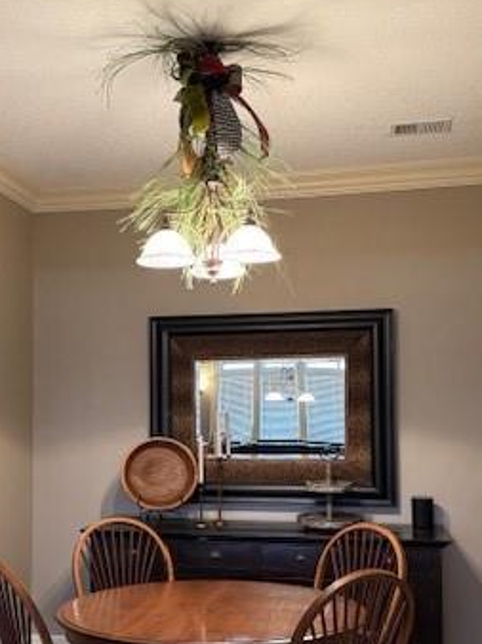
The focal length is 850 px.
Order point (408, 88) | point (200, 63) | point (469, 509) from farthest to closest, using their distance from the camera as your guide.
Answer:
point (469, 509), point (408, 88), point (200, 63)

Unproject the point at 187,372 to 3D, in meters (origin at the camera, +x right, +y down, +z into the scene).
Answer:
(-0.31, 0.29, 4.84)

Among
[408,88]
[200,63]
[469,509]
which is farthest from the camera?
[469,509]

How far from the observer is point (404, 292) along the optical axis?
472 centimetres

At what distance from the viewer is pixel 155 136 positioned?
13.4ft

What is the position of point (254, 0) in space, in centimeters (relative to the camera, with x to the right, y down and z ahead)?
(4, -101, 282)

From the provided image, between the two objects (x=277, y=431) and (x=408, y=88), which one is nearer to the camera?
(x=408, y=88)

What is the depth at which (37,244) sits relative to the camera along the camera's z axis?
510 cm

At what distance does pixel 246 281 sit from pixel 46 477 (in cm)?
164

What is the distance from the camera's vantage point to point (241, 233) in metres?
2.94

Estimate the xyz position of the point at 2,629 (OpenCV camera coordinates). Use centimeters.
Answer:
(-75, 97, 257)

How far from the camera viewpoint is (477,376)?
4607 mm

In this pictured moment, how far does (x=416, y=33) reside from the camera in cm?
312

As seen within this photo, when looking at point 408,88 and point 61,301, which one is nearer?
point 408,88

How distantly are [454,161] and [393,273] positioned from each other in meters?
0.65

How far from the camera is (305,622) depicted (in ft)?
7.49

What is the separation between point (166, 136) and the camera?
4096mm

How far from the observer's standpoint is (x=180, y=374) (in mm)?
4848

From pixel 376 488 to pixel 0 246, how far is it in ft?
7.95

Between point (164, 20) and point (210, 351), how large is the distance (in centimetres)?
222

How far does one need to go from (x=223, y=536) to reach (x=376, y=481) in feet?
3.02

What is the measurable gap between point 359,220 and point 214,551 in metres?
1.97
